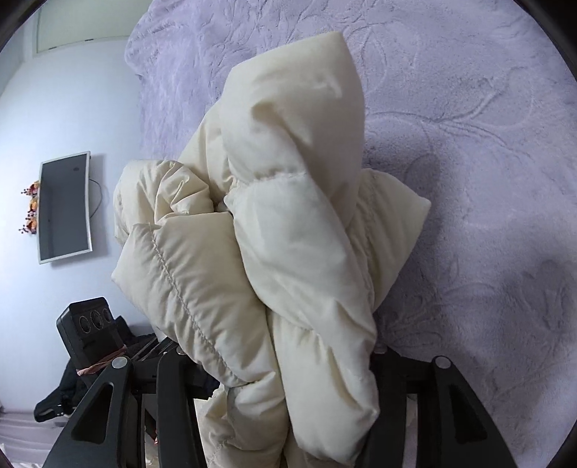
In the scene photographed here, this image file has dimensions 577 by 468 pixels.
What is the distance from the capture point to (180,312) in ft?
0.226

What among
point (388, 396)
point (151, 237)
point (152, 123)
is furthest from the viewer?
point (152, 123)

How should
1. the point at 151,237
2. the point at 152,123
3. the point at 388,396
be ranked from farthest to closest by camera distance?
the point at 152,123
the point at 151,237
the point at 388,396

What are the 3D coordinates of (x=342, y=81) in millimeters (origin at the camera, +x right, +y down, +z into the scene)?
(17, -48, 58)

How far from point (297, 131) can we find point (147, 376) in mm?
102

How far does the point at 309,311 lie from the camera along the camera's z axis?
63 mm

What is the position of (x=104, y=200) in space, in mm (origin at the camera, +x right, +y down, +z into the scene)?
(-1138, -229, 1064)

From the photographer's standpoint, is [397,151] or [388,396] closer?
[388,396]

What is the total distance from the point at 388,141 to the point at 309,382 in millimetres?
93

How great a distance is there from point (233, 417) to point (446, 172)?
0.121 meters

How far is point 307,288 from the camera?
6.4 cm

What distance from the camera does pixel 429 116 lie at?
6.5 cm

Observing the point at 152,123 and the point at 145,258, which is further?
the point at 152,123

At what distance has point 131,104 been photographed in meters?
1.232

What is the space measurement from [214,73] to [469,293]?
0.262 metres

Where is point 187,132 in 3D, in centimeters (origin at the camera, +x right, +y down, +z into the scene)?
(-12.8, -13.2, 25.2)

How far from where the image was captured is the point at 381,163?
0.287 feet

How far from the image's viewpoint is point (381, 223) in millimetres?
84

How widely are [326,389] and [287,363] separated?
16 mm

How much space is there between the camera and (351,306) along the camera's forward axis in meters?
0.062

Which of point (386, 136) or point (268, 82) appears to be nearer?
point (268, 82)

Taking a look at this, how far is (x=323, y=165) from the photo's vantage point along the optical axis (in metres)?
0.067
